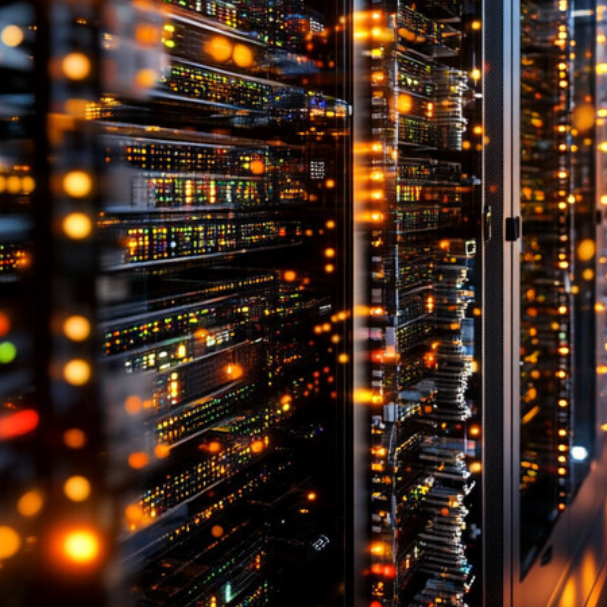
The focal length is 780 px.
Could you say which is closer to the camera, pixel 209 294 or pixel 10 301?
pixel 10 301

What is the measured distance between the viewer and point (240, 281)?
1.15m

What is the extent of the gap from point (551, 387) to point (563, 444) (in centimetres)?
19

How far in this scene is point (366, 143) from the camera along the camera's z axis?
1206 mm

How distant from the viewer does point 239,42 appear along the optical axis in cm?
111

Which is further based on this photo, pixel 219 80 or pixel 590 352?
pixel 590 352

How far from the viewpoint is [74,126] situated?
622 millimetres

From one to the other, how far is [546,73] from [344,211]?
5.88ft

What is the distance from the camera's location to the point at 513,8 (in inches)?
82.6

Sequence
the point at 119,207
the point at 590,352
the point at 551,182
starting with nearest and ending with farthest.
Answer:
the point at 119,207
the point at 551,182
the point at 590,352

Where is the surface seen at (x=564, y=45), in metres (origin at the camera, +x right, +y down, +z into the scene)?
(0.90, -0.89, 2.58)

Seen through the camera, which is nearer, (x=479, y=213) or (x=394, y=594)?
(x=394, y=594)

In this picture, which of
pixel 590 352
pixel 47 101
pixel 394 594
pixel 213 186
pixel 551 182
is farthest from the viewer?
pixel 590 352

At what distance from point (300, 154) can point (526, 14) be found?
172 centimetres

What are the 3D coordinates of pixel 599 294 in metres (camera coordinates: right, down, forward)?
(1.32, -0.04, 3.42)

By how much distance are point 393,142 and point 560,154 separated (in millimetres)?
1655

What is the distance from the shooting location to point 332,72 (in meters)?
1.18

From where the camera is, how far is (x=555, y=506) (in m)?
2.69

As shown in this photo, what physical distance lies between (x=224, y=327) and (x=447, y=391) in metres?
0.80

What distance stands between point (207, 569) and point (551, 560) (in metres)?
1.80

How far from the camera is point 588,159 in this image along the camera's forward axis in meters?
3.18

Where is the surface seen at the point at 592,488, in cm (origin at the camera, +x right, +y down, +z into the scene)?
(120, 76, 324)

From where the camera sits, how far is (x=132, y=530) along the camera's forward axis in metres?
0.93
